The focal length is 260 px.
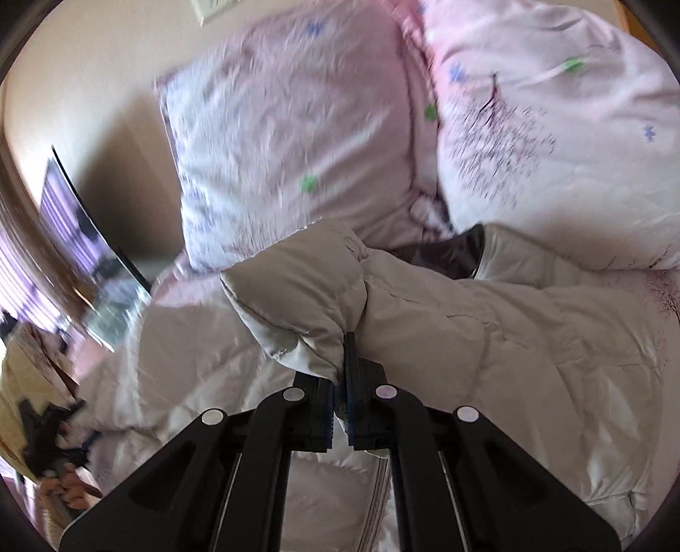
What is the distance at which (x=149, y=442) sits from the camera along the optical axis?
0.20 meters

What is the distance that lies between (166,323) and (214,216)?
18.0cm

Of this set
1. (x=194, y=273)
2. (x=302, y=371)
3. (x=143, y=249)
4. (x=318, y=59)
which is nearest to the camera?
(x=302, y=371)

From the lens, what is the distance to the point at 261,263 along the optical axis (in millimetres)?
104

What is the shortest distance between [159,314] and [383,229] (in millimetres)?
338

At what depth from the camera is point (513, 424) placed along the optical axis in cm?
11.9

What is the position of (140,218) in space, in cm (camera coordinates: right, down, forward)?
(-66.8, -19.7, 68.2)

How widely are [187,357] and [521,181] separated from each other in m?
0.43

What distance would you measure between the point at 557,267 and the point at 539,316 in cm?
10.4

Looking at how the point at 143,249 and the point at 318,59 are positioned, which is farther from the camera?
the point at 143,249

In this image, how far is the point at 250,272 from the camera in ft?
0.33

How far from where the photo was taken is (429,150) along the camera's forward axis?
28.2 cm

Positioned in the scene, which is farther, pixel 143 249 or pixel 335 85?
pixel 143 249

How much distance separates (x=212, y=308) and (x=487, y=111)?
1.363 ft

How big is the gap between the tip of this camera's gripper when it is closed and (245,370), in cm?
17.9

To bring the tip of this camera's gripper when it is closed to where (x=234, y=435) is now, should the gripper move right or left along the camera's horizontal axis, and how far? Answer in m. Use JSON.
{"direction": "left", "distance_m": 0.033}

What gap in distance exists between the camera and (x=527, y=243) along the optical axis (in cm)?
22.9

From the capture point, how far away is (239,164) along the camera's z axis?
0.32 meters

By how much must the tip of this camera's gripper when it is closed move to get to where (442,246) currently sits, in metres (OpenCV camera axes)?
(0.116, -0.070, 0.149)

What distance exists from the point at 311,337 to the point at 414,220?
0.869 ft

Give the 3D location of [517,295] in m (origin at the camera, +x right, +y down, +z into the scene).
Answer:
(0.144, 0.015, 0.176)

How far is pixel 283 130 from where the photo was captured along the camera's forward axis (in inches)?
11.00

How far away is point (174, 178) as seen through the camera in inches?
21.76

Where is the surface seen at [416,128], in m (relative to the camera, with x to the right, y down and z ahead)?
(0.095, -0.181, 0.274)

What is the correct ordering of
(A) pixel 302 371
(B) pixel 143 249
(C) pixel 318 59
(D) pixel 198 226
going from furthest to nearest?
(B) pixel 143 249, (D) pixel 198 226, (C) pixel 318 59, (A) pixel 302 371

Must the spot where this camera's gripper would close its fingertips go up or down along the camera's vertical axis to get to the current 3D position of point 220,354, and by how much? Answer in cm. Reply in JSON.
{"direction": "down", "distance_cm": 5.6}

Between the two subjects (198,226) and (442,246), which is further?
(198,226)
